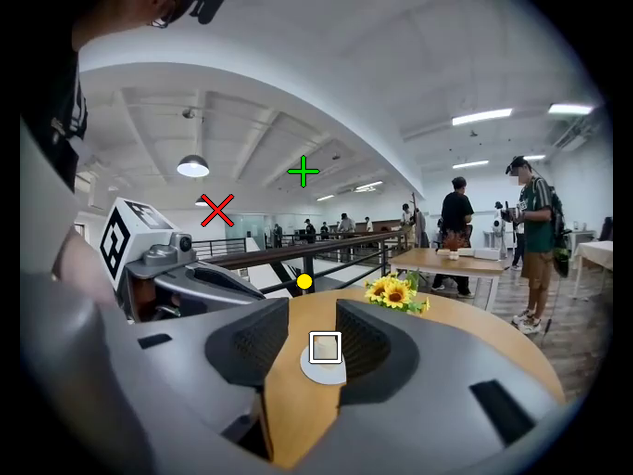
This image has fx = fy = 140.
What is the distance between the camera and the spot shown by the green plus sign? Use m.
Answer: 5.04
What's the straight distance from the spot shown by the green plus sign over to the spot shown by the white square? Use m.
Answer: 5.47
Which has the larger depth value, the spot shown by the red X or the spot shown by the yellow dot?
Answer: spot shown by the red X
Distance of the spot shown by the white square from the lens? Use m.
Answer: 0.30
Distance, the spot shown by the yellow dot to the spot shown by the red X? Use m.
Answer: 6.17
